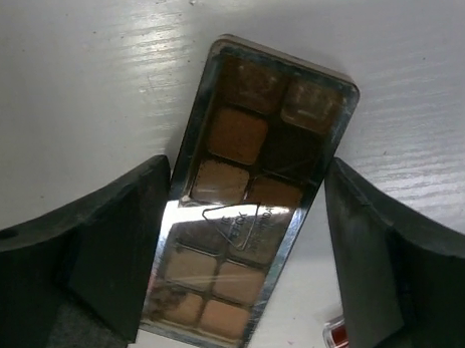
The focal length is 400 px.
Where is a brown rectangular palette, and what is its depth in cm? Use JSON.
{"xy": [270, 114], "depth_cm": 13.5}
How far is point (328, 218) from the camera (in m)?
0.146
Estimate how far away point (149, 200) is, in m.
0.125
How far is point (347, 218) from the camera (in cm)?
10.9
